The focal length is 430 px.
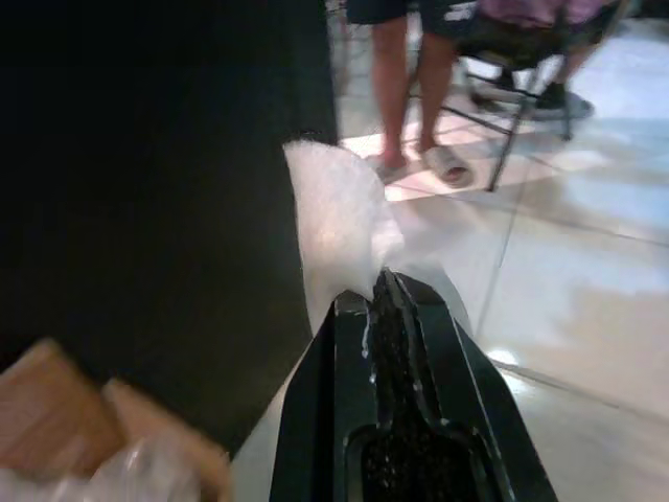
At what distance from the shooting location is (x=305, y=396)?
0.07 meters

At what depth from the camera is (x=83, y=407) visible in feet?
1.53

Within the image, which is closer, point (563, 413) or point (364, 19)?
point (563, 413)

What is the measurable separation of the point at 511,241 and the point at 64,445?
1.05 metres

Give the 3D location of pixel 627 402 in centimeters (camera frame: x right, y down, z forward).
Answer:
(56.8, 29.2, 83.1)

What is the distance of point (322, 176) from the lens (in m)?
0.10

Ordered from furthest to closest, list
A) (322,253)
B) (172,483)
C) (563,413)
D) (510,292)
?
1. (510,292)
2. (563,413)
3. (172,483)
4. (322,253)

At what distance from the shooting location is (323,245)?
96mm

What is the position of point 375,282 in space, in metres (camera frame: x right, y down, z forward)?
(0.008, 0.006, 0.090)

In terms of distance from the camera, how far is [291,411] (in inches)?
2.56

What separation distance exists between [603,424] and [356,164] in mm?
938

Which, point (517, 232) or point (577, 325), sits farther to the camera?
point (517, 232)

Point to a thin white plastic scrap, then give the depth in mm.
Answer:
(337, 225), 96 mm

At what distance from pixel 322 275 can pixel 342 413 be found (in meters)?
0.04

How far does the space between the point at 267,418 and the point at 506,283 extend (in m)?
0.64

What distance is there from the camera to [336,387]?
65 mm

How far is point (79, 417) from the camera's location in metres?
0.47

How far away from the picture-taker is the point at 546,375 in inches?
34.44
